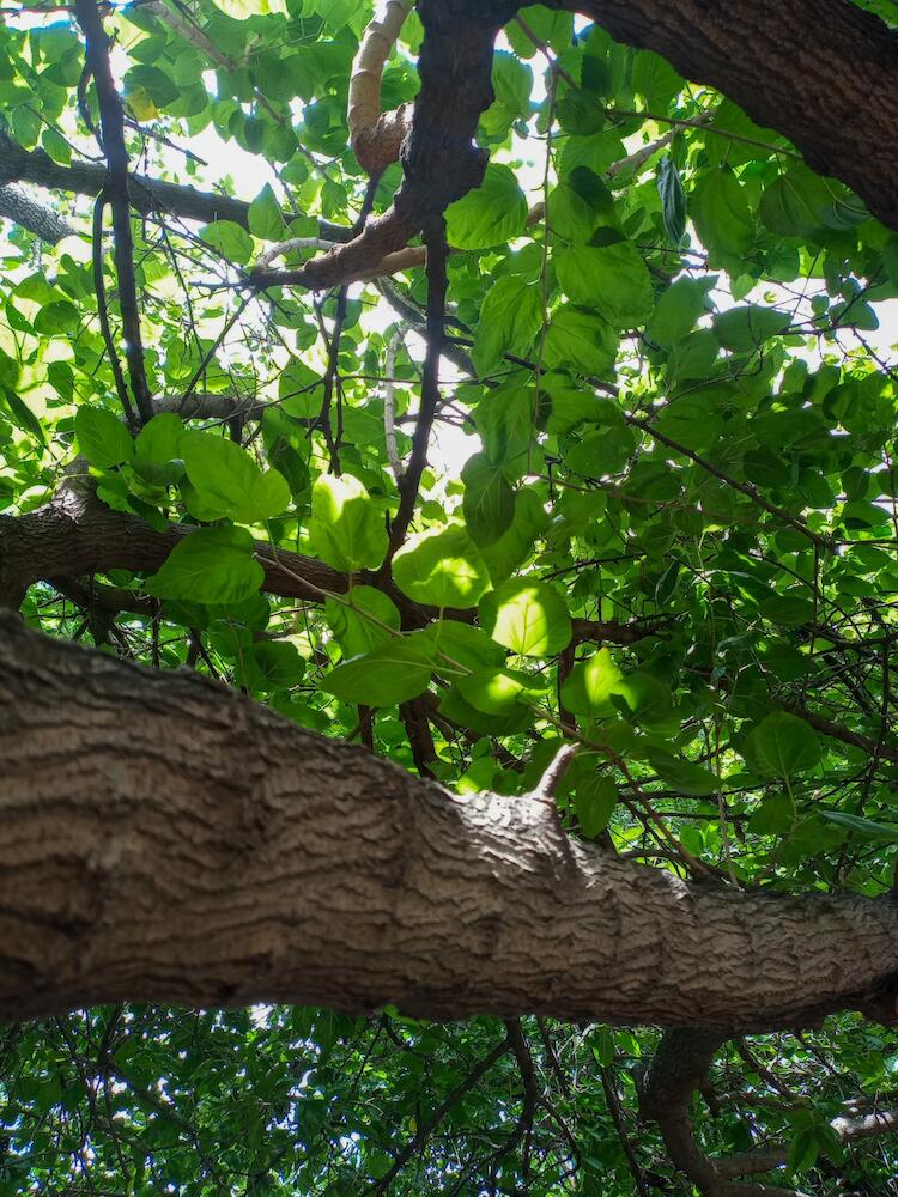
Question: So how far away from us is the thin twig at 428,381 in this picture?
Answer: 113.9 centimeters

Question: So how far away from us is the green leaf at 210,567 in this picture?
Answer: 89.5 centimeters

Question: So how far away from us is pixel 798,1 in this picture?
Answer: 90.0 centimeters

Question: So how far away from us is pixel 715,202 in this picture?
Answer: 95.6 centimeters

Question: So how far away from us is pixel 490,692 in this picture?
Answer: 81.9 centimeters

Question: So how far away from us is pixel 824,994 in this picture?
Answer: 88.0 centimeters

